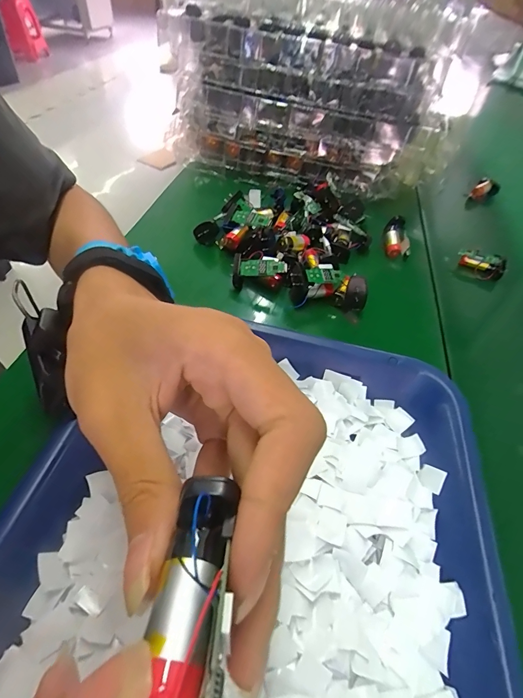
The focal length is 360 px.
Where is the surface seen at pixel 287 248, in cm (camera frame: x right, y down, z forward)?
(2.6, -9.9, 36.1)

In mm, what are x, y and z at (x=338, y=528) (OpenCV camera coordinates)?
(43, 101, 205)

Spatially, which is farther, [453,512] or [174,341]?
[453,512]

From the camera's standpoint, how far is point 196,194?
0.553 m

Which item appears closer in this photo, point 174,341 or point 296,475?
point 296,475

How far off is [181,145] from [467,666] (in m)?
0.588

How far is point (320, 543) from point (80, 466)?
143 millimetres

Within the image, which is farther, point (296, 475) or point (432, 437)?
point (432, 437)

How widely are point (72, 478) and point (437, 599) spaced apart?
206 millimetres

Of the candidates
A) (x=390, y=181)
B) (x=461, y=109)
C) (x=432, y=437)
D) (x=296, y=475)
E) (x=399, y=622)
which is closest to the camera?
(x=296, y=475)

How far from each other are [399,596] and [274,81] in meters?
0.511

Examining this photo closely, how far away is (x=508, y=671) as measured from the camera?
0.161m

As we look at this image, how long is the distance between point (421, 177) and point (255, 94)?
1.019ft

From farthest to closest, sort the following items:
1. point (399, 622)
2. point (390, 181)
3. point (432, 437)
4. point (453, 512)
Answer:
point (390, 181), point (432, 437), point (453, 512), point (399, 622)

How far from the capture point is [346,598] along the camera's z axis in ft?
0.607

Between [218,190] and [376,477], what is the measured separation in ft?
1.509

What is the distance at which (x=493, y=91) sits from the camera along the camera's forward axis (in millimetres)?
1148

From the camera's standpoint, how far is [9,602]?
0.553 feet

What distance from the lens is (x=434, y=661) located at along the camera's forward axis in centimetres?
17.3

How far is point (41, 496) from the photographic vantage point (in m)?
0.198

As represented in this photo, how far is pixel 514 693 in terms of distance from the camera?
0.512 feet

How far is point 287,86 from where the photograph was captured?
1.388ft

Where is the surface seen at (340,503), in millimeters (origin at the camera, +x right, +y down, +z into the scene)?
(47, 91, 215)
